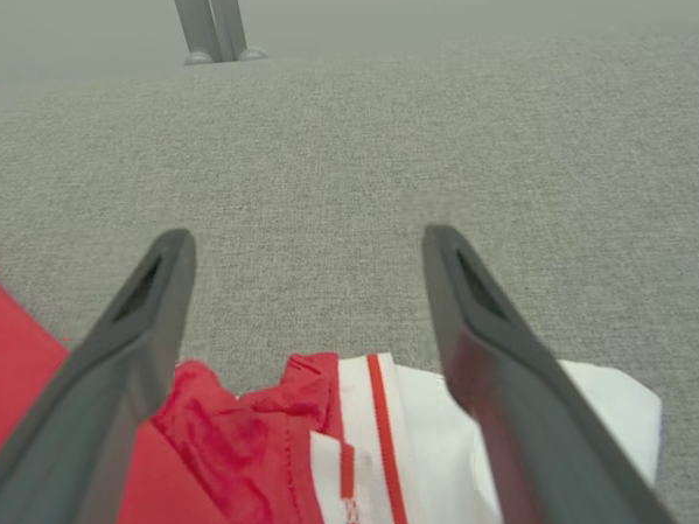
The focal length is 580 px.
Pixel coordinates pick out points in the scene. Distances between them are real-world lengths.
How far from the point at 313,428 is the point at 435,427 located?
3.7cm

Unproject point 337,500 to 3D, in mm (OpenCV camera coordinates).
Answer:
(-3, 57, 145)

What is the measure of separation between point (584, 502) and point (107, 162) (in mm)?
281

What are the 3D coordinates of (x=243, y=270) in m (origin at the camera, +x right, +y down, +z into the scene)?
(-0.043, 0.003, 0.230)

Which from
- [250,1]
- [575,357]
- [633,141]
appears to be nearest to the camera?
[575,357]

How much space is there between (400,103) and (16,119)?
9.56 inches

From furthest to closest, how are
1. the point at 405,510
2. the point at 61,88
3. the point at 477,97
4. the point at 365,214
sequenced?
1. the point at 61,88
2. the point at 477,97
3. the point at 365,214
4. the point at 405,510

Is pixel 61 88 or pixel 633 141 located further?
pixel 61 88

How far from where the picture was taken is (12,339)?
7.30 inches

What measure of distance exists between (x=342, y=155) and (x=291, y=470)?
6.72 inches

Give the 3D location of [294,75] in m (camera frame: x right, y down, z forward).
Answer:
(-0.034, -0.120, 0.357)

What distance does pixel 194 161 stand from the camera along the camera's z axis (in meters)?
0.29

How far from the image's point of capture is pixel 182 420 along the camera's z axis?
0.15m

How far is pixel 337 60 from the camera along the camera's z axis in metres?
0.37

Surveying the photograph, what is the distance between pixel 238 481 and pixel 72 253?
147 millimetres

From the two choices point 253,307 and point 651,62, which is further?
point 651,62

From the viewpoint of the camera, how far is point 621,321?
208mm

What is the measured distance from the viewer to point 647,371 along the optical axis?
0.19m

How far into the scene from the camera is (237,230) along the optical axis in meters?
0.24

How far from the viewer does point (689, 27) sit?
14.63 inches

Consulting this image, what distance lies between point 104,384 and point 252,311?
143 mm

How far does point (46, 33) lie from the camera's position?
0.65m

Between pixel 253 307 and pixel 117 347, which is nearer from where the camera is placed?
pixel 117 347
